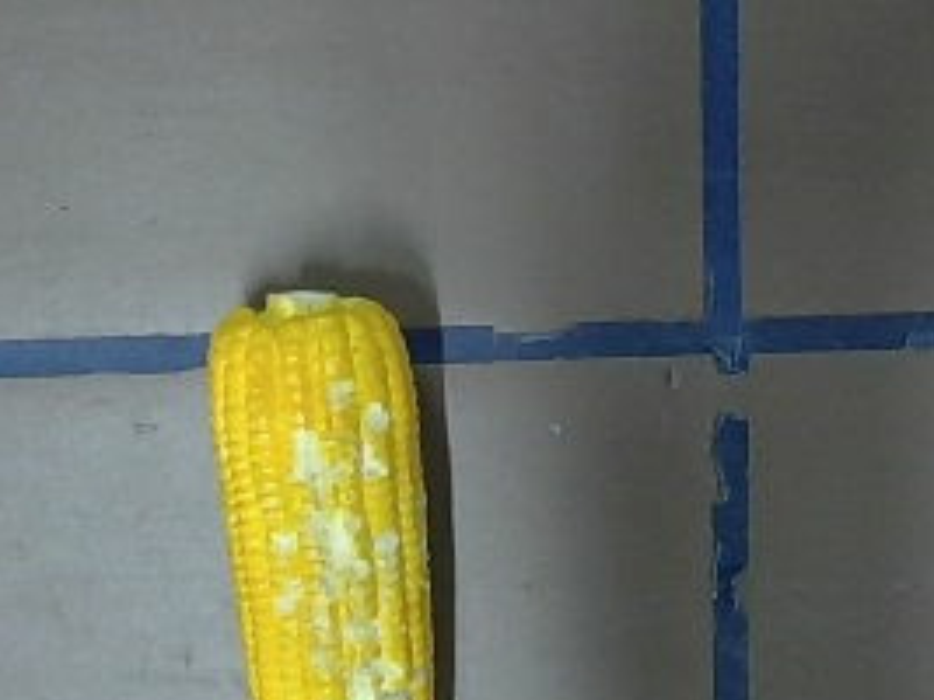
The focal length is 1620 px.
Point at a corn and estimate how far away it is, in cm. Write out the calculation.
Position in the image: (313, 390)
Opposite edges: (241, 635), (430, 618)
Apparent span = sqrt((430 - 241)**2 + (635 - 618)**2) = 190 px
True span ~ 4.7 cm
Depth = focal length * true span / apparent span = 1620 * 4.7 / 190 = 40.1 cm
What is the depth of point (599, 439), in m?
0.441
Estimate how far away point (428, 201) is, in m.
0.425
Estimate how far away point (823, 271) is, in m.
0.434
